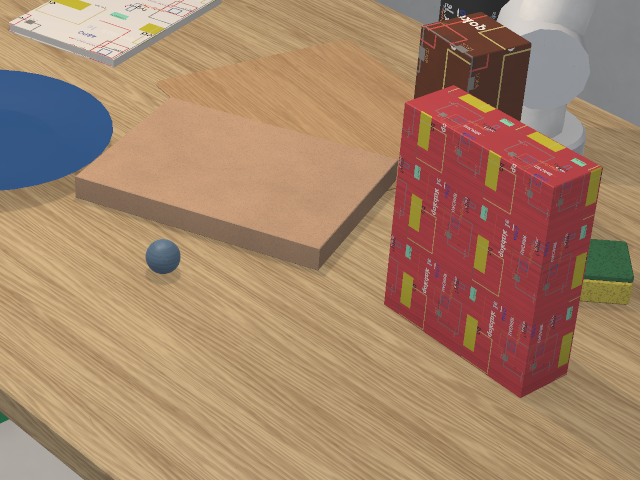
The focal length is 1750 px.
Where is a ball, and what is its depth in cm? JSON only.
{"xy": [163, 256], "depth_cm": 155.8}
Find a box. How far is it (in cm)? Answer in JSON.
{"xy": [490, 237], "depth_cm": 142.1}
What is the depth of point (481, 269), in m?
1.442
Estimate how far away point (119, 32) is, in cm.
197.1
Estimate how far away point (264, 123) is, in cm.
177.9
